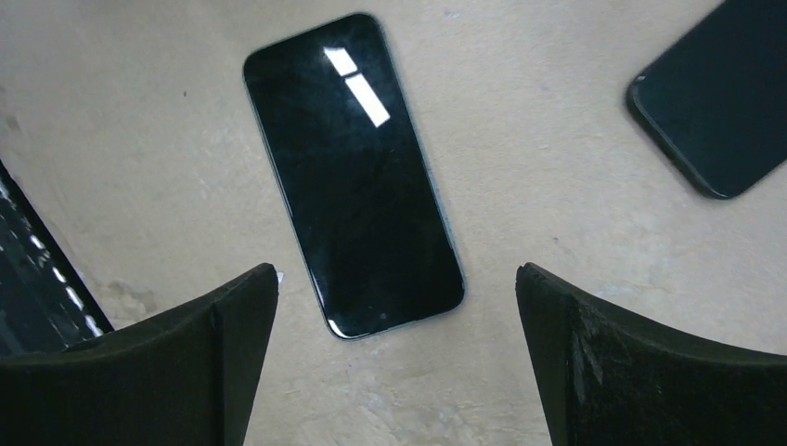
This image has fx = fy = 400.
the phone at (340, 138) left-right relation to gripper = Left
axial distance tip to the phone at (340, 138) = 7.1 cm
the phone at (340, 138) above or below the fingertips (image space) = Above
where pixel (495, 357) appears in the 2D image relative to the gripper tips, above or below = Below
